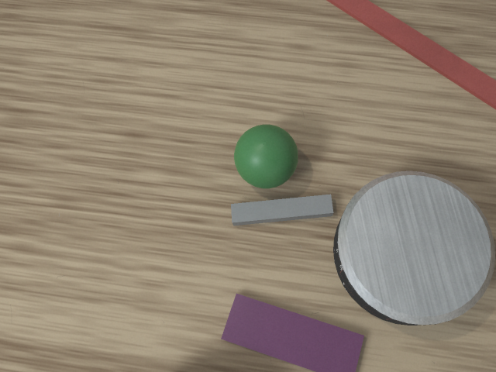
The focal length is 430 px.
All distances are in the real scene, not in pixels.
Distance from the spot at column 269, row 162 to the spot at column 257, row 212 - 3.7 centimeters
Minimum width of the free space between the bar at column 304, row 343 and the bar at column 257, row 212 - 4.2 centimeters
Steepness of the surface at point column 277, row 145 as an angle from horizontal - 23°
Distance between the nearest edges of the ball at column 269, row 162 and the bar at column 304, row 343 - 6.5 centimeters
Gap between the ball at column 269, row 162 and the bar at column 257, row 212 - 0.8 centimeters
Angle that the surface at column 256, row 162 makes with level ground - 35°
